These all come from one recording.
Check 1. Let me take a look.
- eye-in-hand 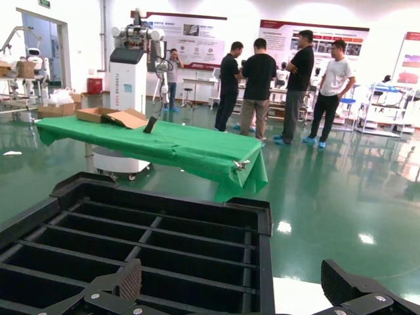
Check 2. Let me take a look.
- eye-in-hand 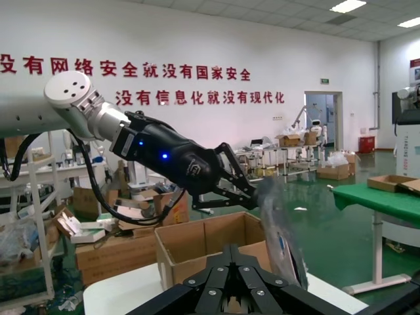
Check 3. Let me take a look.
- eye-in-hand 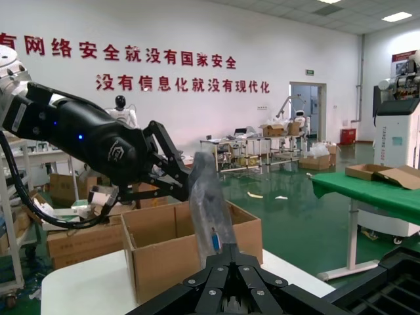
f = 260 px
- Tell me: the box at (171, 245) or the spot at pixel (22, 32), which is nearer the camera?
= box at (171, 245)
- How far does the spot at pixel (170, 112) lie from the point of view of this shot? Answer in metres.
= 5.36
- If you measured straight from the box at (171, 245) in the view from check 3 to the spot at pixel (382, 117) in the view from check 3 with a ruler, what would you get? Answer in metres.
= 2.36
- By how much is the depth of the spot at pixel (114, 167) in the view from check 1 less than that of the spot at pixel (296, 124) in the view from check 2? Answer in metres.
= 4.19
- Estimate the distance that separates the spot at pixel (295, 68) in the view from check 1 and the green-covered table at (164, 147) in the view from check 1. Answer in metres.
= 3.20
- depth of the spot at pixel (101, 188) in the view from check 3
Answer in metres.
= 2.26
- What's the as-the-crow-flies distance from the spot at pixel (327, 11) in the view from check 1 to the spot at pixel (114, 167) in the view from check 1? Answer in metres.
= 6.21
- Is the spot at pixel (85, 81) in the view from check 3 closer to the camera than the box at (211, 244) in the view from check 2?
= No.
